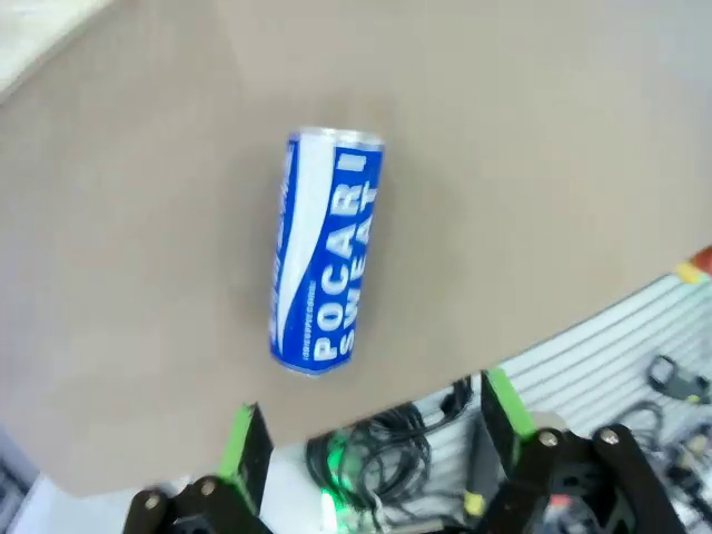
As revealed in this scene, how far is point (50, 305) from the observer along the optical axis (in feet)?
0.836

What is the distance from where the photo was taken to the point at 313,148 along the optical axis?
7.31 inches

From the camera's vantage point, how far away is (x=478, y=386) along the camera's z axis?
1.539 ft

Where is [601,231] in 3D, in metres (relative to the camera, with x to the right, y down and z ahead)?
(0.189, -0.045, 0.280)

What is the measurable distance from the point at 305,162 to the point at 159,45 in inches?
5.51

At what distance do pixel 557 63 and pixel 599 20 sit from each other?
0.061 m

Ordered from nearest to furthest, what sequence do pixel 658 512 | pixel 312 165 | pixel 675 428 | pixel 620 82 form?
pixel 658 512 → pixel 312 165 → pixel 620 82 → pixel 675 428

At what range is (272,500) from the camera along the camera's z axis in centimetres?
41.1

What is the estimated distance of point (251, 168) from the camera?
9.44 inches

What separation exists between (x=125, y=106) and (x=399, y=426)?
42.3 centimetres

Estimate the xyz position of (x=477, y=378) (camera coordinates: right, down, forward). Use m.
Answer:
(0.138, 0.110, 0.466)

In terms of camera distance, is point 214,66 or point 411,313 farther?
point 411,313

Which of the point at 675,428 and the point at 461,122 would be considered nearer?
the point at 461,122

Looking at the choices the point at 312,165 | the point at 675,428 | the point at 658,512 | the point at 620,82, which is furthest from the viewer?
the point at 675,428

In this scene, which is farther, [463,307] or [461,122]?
[463,307]

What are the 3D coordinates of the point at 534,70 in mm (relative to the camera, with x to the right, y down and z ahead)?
(117, -150, 232)

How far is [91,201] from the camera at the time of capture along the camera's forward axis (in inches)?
9.17

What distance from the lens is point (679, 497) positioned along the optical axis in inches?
21.82

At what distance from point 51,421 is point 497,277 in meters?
0.425

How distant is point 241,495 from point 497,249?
0.782 ft

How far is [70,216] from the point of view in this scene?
0.234 meters

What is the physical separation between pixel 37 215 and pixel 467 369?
36.0cm

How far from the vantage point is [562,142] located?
25.2 centimetres
